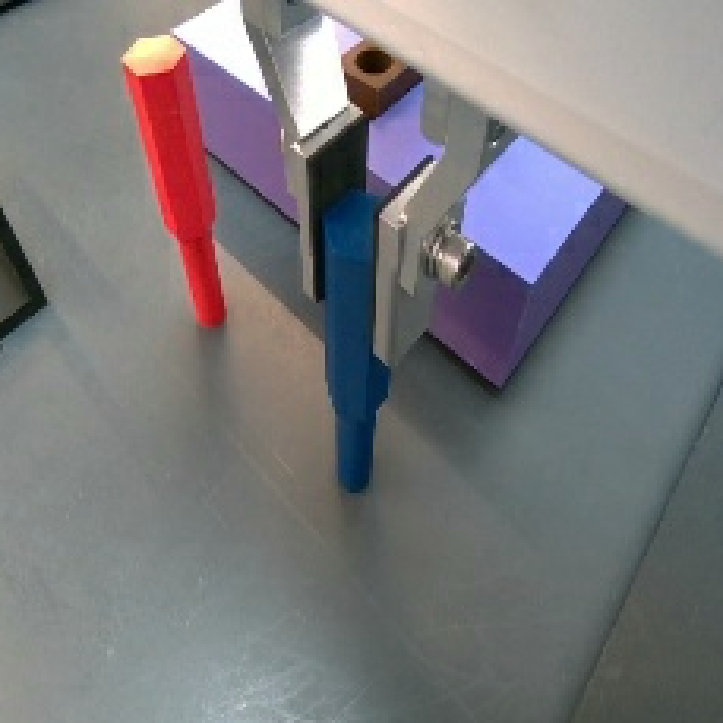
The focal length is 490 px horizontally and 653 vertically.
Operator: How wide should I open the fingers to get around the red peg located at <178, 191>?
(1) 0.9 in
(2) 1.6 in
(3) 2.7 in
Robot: 1
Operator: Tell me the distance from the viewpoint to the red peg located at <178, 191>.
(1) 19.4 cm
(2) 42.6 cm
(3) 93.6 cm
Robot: 1
